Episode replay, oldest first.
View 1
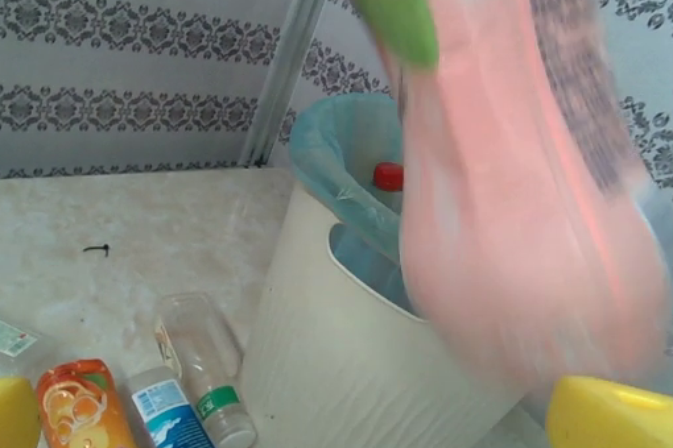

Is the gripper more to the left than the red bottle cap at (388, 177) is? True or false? true
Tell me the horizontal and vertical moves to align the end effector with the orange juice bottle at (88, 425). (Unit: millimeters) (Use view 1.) Needs 152 mm left and 242 mm down to point at the orange juice bottle at (88, 425).
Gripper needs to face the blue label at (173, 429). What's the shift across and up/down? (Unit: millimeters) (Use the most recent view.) You'd go 94 mm left and 264 mm down.
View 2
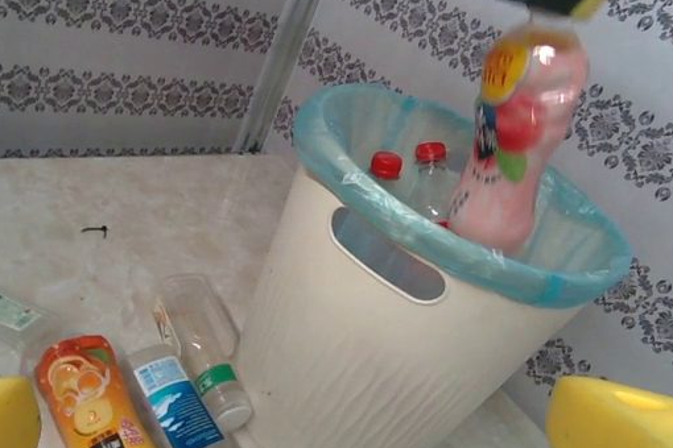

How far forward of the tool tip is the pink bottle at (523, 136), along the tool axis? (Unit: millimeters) 255 mm.
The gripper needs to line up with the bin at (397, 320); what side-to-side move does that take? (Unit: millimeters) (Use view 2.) 72 mm right or so.
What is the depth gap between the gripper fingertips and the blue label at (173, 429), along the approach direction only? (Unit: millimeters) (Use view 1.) 224 mm.
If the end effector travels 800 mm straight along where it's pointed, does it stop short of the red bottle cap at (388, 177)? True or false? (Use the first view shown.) false
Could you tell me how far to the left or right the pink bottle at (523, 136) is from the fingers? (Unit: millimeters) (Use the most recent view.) 151 mm right.
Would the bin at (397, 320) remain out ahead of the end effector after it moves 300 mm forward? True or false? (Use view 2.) false
